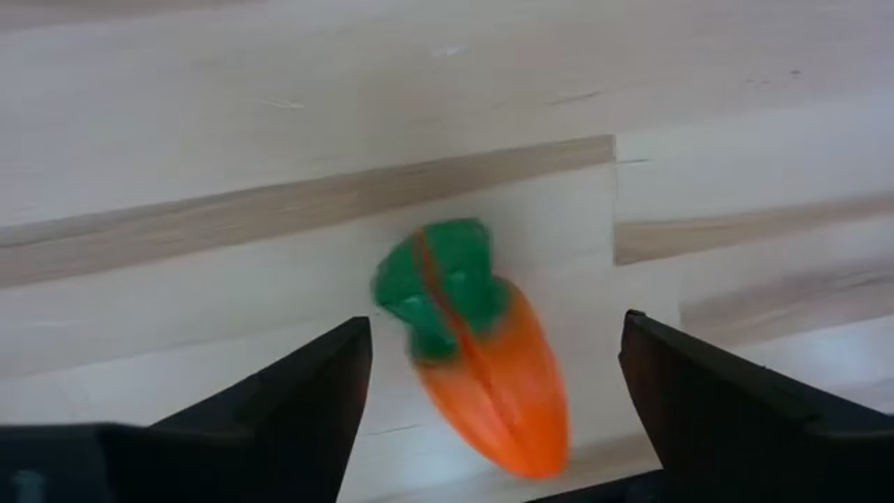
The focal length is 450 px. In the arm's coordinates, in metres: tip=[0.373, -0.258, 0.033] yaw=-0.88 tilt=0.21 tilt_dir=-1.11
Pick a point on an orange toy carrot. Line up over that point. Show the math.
Orange toy carrot: pixel (482, 358)
Going straight down, the gripper lands at: (487, 325)
Offset right in the picture ≈ -0.001 m
Offset up in the picture ≈ -0.007 m
Picture right, in the arm's axes = (cos(yaw), sin(yaw)) = (cos(-0.88), sin(-0.88)) = (0.637, -0.771)
Picture up, in the arm's axes = (-sin(yaw), cos(yaw)) = (0.771, 0.637)
Move = offset right × picture right + offset up × picture up = -0.001 × (0.637, -0.771) + (-0.007) × (0.771, 0.637) = (-0.006, -0.004) m
Goal = tip + move = (0.373, -0.258) + (-0.006, -0.004) = (0.367, -0.262) m
Length of the move = √((-0.006)² + (-0.004)²) = 0.007 m
Lined up before moving (within 0.02 m)? 0.007 < 0.02, so yes
